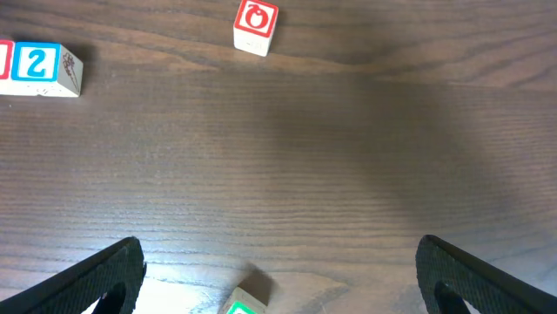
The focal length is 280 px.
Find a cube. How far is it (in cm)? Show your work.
Location: (262, 18)
Edges: (235, 20), (273, 32)
Apparent size = √((273 − 235)² + (32 − 20)²) = 40 px
Actual size ≈ 3.1 cm
Distance from the camera = focal length × actual size / apparent size = 280 × 3.1 / 40 = 21.7 cm
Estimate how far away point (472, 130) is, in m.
0.263
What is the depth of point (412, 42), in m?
0.269
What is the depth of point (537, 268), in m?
0.250
